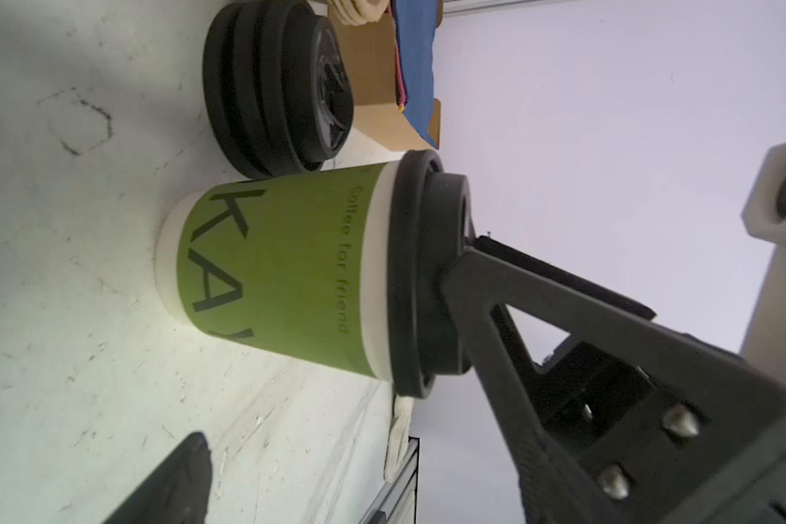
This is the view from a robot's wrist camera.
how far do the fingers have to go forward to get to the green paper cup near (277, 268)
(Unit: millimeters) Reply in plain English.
The axial distance from the jaws to the green paper cup near (277, 268) is 59 millimeters.
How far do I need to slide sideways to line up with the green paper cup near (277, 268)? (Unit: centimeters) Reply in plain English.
To line the gripper up with the green paper cup near (277, 268), it needs to move 3.3 centimeters left.
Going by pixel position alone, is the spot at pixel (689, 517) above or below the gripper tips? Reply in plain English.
In the image, the spot at pixel (689, 517) is below the gripper tips.
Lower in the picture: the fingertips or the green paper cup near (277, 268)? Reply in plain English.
The fingertips are lower in the picture.
